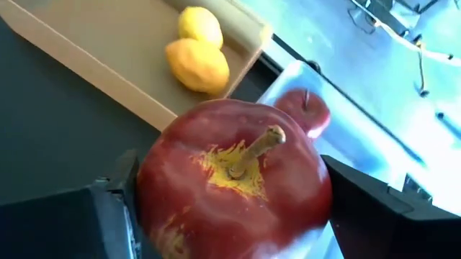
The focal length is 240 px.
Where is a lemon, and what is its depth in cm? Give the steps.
Position in the image: (199, 24)
Edge pixels: (179, 19), (220, 30)
Size in the image = √((220 − 179)² + (30 − 19)²) = 42 px
Real size ≈ 5.3 cm
Distance from the camera = focal length × real size / size in the image = 240 × 5.3 / 42 = 30.3 cm
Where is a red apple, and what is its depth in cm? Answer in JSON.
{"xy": [234, 184], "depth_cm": 7.5}
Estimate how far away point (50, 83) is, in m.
0.243
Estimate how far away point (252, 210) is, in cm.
7.0
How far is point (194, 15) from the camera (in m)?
0.289
